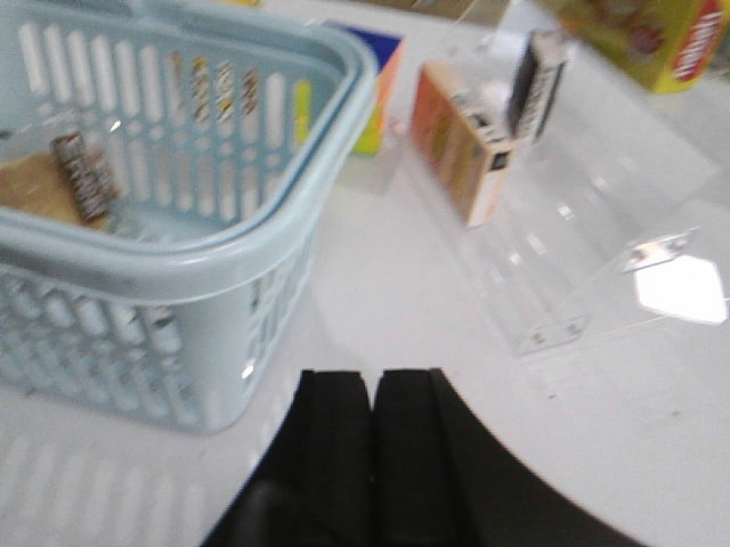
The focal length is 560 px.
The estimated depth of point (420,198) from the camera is 55.4 cm.
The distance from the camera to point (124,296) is 21.5 cm.
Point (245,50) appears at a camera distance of 37.0 cm.
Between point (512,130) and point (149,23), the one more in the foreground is point (149,23).
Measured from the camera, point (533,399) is 39.9 cm away.
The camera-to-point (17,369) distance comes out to 35.3 cm.
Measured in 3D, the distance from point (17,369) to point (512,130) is 41.6 cm.
